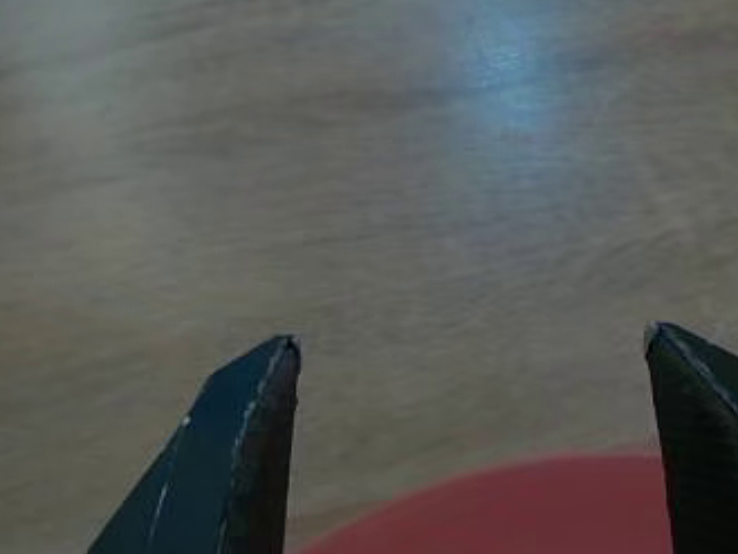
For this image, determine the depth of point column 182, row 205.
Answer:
33.3 centimetres
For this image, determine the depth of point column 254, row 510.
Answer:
8.2 centimetres
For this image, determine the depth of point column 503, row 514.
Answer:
19.6 centimetres
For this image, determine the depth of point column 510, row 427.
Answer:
23.3 centimetres
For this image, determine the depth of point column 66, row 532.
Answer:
23.9 centimetres
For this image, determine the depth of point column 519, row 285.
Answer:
26.9 centimetres
